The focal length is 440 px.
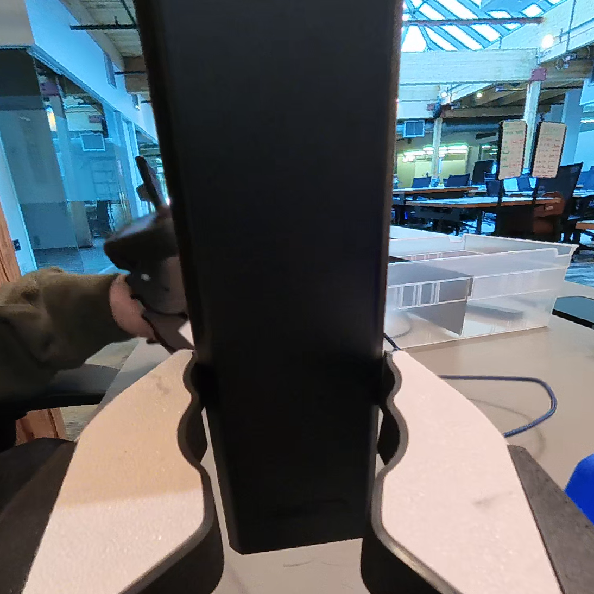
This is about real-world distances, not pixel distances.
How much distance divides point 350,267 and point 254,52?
0.04 meters

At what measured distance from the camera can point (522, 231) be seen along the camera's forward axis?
3497 millimetres

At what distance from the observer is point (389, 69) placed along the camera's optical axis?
0.309 feet

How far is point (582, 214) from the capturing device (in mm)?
5085

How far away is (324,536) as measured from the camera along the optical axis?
0.13 meters

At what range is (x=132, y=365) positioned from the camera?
0.49 metres

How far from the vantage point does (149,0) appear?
8.6 cm

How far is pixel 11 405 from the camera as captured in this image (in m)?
0.41

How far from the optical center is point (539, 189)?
12.114 ft

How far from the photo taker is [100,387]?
0.48 m

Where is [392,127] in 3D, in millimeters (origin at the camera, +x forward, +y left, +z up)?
(98, -19, 33)

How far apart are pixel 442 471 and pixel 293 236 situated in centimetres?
5.8

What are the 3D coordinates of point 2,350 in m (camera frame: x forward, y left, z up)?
(0.378, 0.258, -0.051)

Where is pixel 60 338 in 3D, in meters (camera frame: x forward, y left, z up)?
(0.383, 0.208, -0.041)
